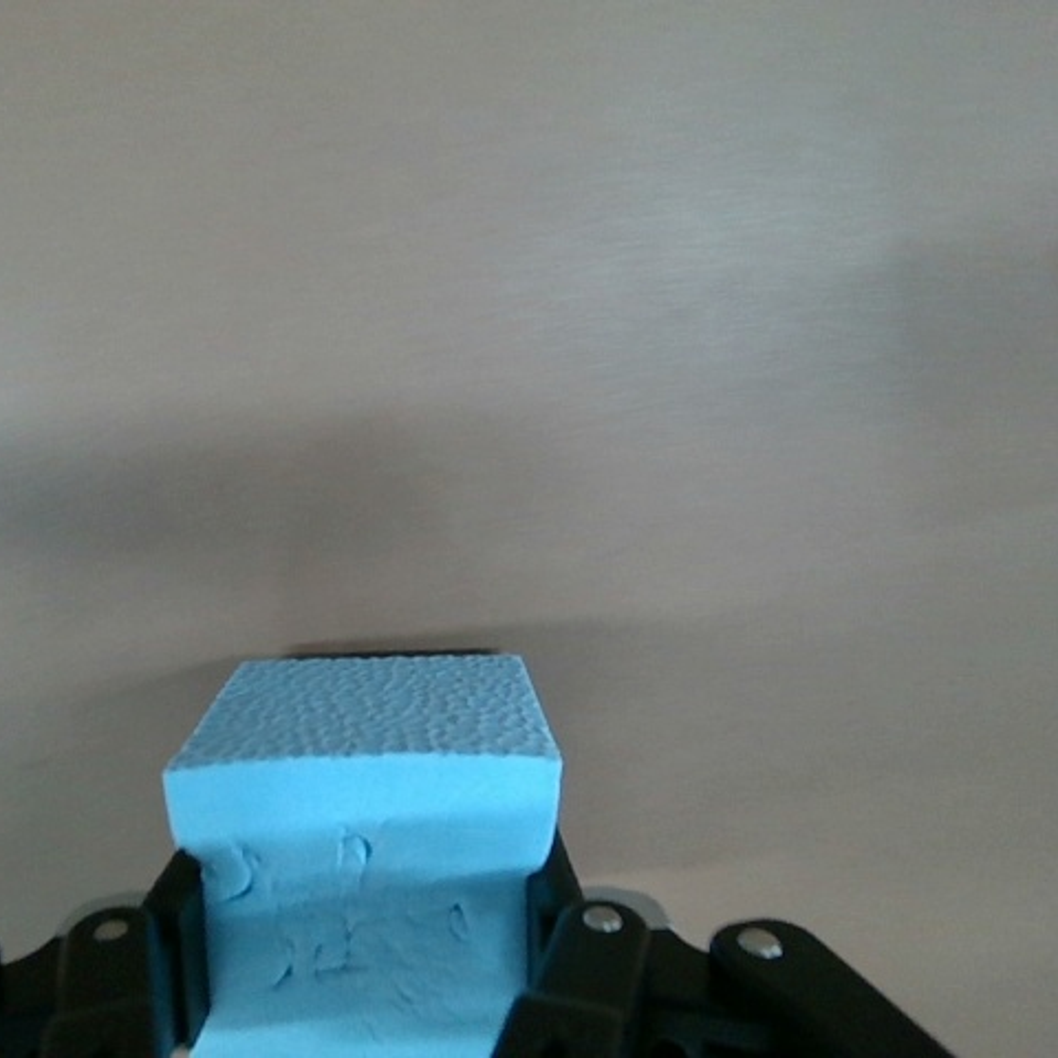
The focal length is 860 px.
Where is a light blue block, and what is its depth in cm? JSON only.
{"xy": [366, 803], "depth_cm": 12.9}
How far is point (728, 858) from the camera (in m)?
0.204
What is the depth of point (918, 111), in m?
0.176
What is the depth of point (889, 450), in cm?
18.8
